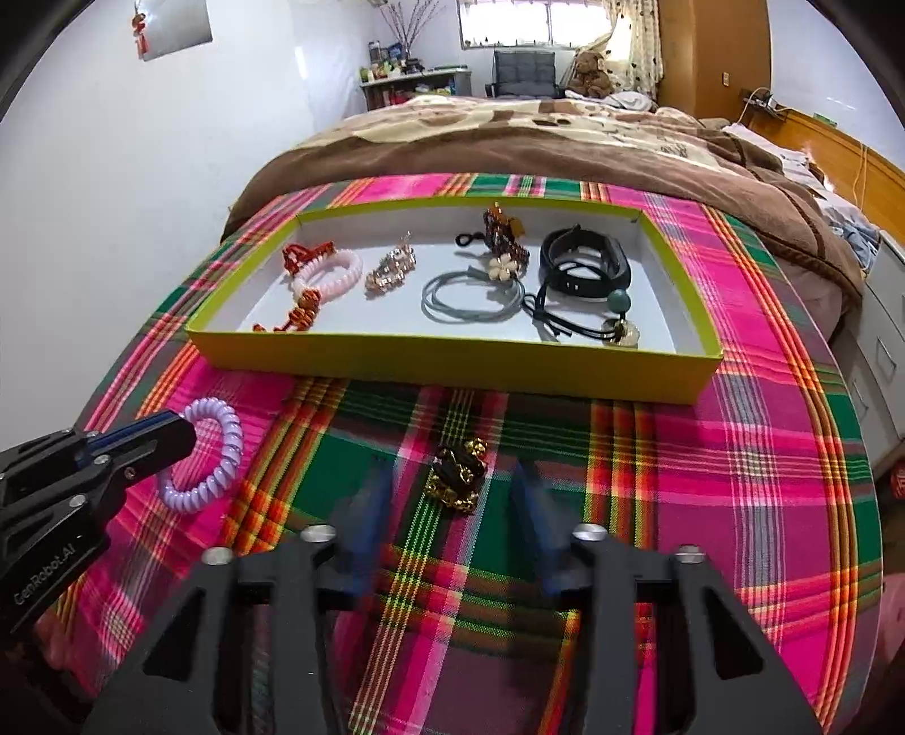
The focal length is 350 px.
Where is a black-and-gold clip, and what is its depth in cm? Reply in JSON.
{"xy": [461, 472], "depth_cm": 11.9}
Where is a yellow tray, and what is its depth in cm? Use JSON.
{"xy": [453, 362], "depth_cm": 14.2}
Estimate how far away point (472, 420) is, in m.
0.147
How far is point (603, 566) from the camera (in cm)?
6.3
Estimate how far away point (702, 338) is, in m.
0.129
